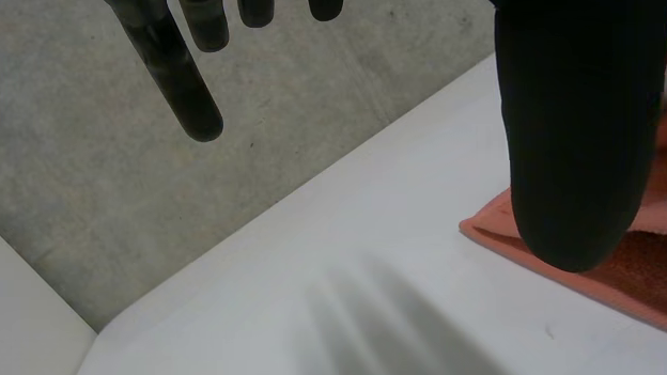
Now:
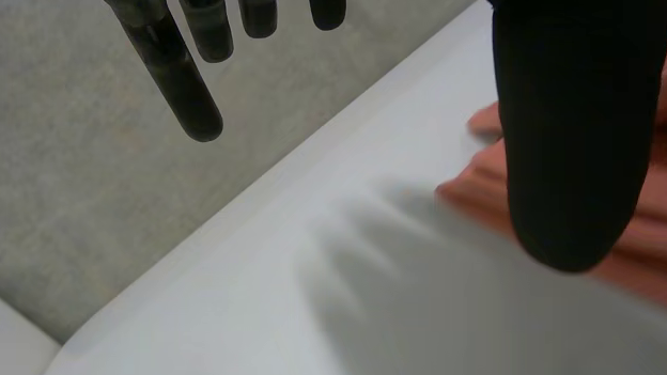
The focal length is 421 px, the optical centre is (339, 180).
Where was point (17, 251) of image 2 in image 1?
[69, 245]
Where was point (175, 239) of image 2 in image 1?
[206, 246]
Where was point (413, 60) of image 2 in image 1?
[425, 109]
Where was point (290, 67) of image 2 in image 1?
[320, 105]
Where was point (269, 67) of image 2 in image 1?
[303, 104]
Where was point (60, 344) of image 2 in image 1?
[96, 333]
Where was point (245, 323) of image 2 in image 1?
[306, 312]
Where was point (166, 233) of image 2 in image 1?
[199, 239]
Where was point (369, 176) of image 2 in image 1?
[397, 208]
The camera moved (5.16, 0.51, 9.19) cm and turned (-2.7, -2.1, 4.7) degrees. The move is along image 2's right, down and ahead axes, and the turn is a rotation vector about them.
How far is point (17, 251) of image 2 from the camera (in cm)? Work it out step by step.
Match in image 1: (69, 245)
Lens distortion: small
Without the rotation = (69, 245) rotated by (2.7, 2.1, -4.7) degrees = (97, 244)
Parallax in x = 97 - 17 = 80 px
Pixels from centre = 97 - 339 = -242 px
Depth = (focal length · move right - pixels from centre · move ahead) / parallax = (421 · 5.16 - (-242) · 9.19) / 80 = (2172.36 - (-2223.98)) / 80 = 4396.34 / 80 = 55.0 cm
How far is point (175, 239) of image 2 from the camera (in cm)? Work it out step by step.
Match in image 1: (206, 246)
Lens distortion: small
Without the rotation = (206, 246) rotated by (2.7, 2.1, -4.7) degrees = (229, 235)
Parallax in x = 229 - 175 = 54 px
Pixels from centre = 229 - 339 = -110 px
Depth = (focal length · move right - pixels from centre · move ahead) / parallax = (421 · 5.16 - (-110) · 9.19) / 54 = (2172.36 - (-1010.9)) / 54 = 3183.26 / 54 = 58.9 cm
